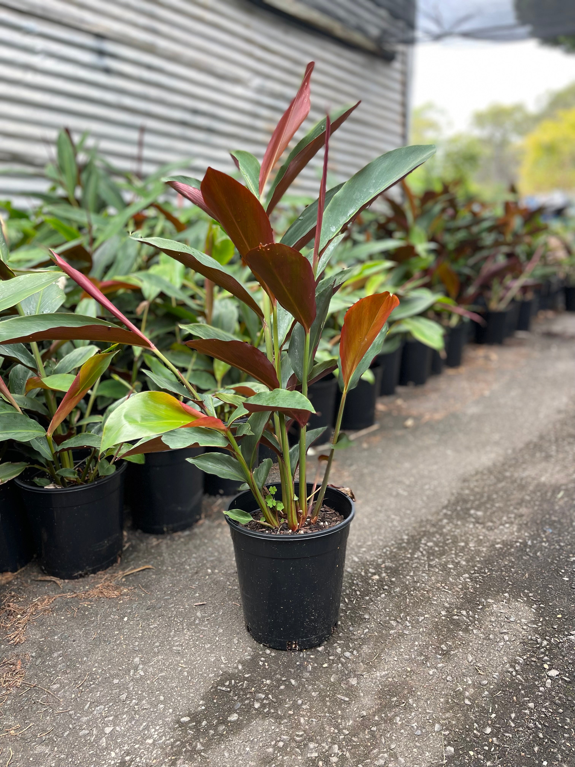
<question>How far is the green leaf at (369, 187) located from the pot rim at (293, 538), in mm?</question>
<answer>~547 millimetres</answer>
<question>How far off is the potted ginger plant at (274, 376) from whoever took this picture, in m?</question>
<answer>That's 1.127 metres.</answer>
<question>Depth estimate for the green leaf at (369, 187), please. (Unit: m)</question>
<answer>1.114 metres, roughly.</answer>
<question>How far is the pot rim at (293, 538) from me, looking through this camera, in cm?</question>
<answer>115.2 centimetres from the camera.</answer>
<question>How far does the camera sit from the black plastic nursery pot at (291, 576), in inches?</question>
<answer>Maybe 46.9 inches.</answer>
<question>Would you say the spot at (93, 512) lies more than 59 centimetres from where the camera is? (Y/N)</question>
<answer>Y</answer>
